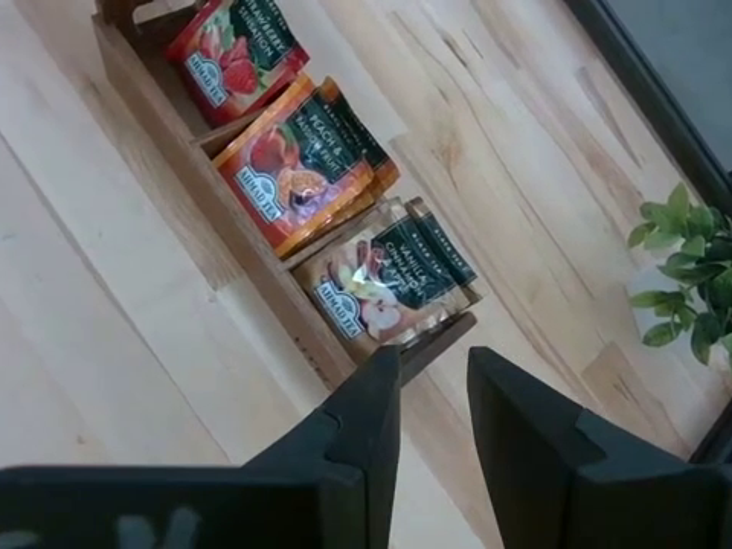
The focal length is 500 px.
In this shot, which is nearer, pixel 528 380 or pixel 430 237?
pixel 528 380

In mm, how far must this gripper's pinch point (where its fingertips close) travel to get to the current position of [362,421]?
41

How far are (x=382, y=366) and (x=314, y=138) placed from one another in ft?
0.610

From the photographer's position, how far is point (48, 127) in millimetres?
280

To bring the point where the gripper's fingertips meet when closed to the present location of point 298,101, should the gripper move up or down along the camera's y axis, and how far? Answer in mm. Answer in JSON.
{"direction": "up", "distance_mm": 108}

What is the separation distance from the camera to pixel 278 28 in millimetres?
269

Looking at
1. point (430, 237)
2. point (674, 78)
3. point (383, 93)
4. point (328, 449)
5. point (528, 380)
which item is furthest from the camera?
point (674, 78)

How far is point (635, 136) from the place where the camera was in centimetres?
43.1

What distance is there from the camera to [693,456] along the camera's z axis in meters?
0.364

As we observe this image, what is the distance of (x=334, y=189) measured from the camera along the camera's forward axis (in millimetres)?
256

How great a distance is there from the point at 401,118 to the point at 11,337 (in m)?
0.269

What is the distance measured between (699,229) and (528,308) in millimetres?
118

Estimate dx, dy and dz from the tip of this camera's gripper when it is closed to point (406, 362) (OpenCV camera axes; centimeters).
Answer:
(0.6, 2.6, 14.8)

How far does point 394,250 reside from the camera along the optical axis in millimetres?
253

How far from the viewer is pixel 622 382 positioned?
1.187 feet

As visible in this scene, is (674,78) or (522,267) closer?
(522,267)

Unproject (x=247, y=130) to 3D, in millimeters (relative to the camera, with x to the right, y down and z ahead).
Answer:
(-62, -76, 266)

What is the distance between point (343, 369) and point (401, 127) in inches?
7.38

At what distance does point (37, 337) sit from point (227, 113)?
0.155 metres

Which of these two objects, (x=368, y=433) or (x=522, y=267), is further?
(x=522, y=267)

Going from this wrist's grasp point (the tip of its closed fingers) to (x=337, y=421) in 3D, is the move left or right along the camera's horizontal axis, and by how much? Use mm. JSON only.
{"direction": "left", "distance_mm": 19}

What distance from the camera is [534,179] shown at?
1.253 feet

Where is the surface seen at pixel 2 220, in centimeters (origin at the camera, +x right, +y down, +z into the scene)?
(-18.7, -2.8, 26.1)

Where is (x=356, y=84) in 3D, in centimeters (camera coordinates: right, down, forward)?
(-0.7, -13.4, 35.1)

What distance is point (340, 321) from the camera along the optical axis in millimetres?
259

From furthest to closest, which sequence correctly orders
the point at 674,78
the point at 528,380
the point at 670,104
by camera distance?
the point at 674,78, the point at 670,104, the point at 528,380

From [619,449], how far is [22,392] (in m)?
0.273
